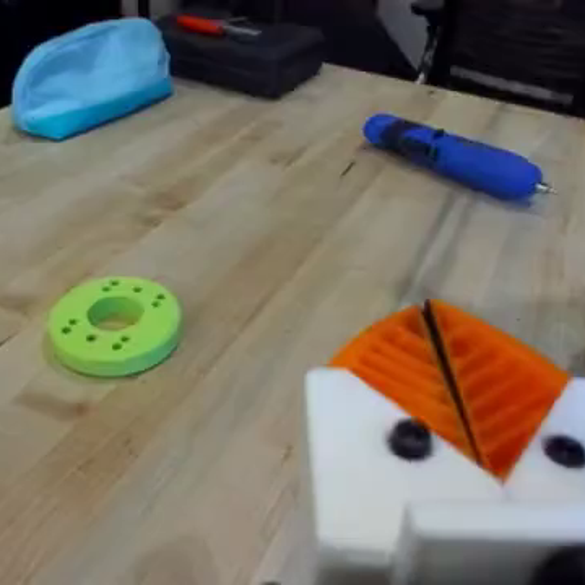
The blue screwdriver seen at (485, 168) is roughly 4.1 centimetres across.
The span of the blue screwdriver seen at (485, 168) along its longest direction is 21.6 centimetres.
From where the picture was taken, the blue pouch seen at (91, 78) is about 67.9 centimetres away.
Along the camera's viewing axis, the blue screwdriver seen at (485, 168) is 60.2 centimetres out.
